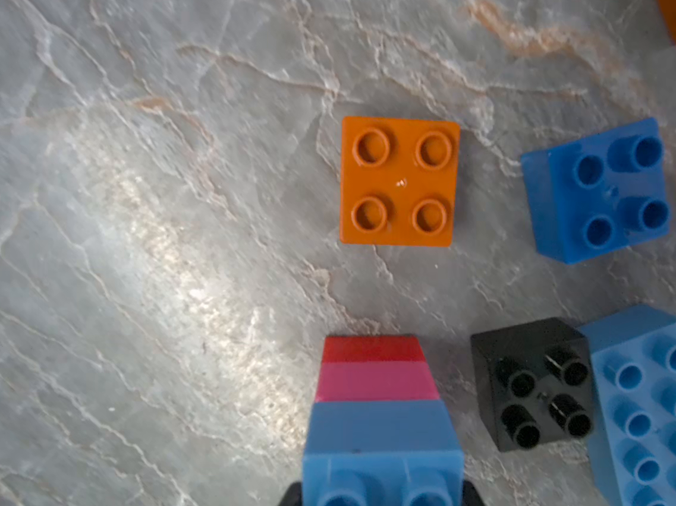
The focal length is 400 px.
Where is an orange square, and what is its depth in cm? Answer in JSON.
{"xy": [397, 154], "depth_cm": 10.6}
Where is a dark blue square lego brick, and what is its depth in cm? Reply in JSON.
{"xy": [595, 182], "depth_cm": 10.7}
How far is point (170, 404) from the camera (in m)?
0.137
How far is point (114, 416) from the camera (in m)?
0.137
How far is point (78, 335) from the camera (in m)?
0.130
